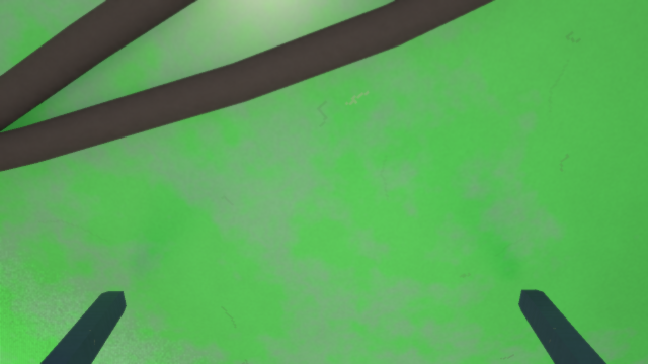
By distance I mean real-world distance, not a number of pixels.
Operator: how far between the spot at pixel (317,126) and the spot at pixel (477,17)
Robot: approximately 3.3 cm
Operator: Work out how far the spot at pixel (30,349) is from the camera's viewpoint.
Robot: approximately 10.2 cm
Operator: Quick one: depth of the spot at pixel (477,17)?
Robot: approximately 7.2 cm
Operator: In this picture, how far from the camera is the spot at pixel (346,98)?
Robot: approximately 7.7 cm
